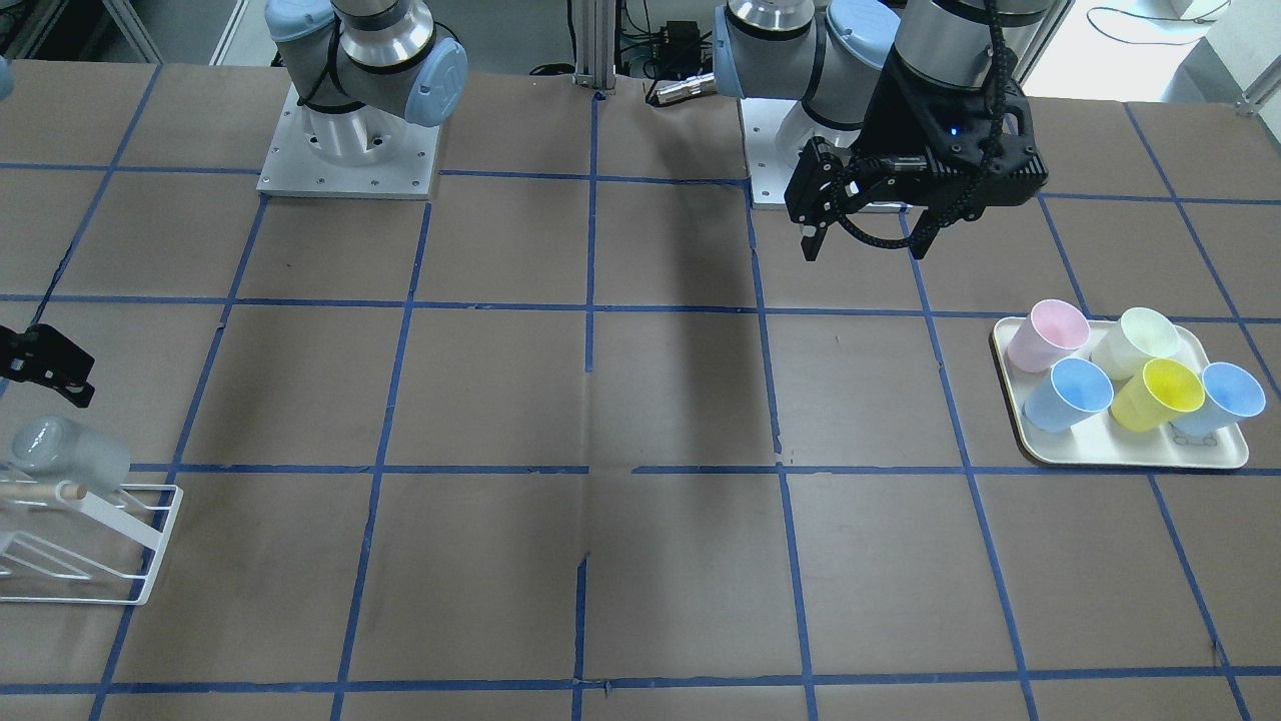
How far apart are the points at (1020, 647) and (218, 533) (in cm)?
91.1
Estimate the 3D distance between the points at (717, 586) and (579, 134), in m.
0.744
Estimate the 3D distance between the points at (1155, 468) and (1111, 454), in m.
0.055
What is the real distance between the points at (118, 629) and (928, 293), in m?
1.077
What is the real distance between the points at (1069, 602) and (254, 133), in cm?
131.6
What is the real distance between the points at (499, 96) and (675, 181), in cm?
34.0
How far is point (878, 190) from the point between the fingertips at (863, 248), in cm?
7.9
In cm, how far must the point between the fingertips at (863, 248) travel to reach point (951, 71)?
18.2
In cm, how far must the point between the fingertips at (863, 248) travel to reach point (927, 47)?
18.8
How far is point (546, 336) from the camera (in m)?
0.946
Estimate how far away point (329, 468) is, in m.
0.838
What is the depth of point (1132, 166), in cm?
116.1
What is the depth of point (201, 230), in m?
1.004
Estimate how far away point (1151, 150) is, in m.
1.177
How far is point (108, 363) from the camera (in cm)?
89.4
